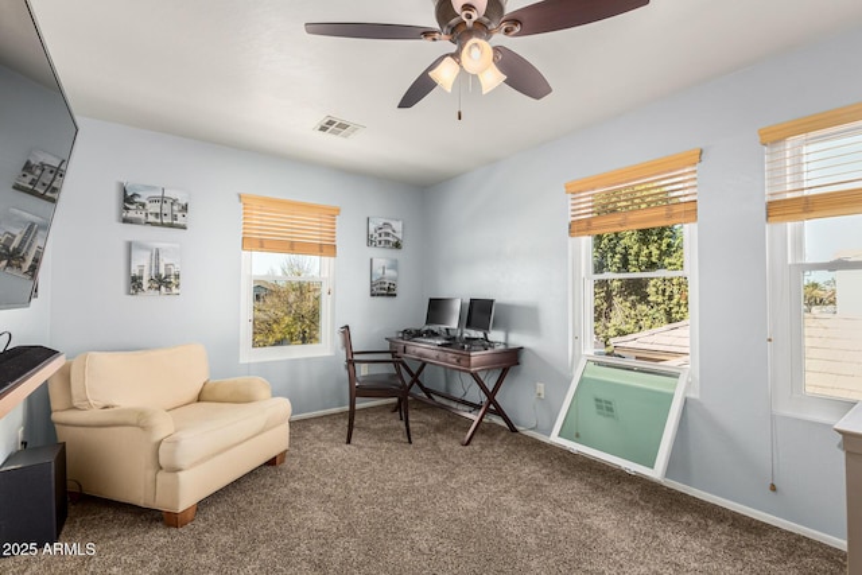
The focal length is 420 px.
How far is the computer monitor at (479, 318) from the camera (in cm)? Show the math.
Edges: (490, 298), (484, 338)
Physical span ~ 37.1 cm
Span in pixels = sqrt((490 - 484)**2 + (338 - 298)**2) = 40 px
Depth = focal length * physical span / span in pixels = 420 * 37.1 / 40 = 389.6 cm
